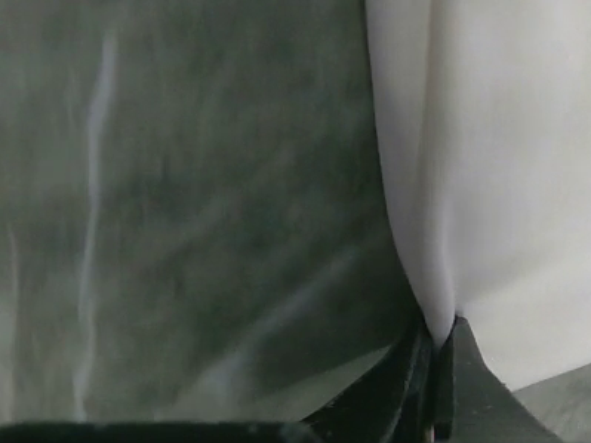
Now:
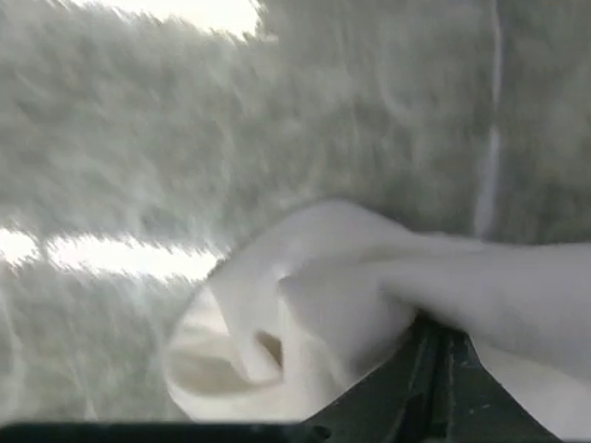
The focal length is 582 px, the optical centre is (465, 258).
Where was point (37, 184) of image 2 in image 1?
out of view
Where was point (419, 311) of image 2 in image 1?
moved
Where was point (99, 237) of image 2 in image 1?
out of view
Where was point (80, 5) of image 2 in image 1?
out of view
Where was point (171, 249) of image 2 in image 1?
out of view
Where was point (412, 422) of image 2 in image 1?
on the gripper
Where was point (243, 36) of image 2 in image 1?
out of view
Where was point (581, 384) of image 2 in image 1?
out of view
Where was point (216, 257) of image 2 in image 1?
out of view
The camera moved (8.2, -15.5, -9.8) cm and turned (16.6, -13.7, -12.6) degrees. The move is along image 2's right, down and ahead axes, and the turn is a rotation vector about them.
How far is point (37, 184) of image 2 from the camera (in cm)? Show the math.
Match in image 1: out of view, so can't triangulate
Depth: about 13.5 cm
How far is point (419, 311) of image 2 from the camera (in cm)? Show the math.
Match in image 1: it moved, so can't triangulate
Depth: about 14.8 cm
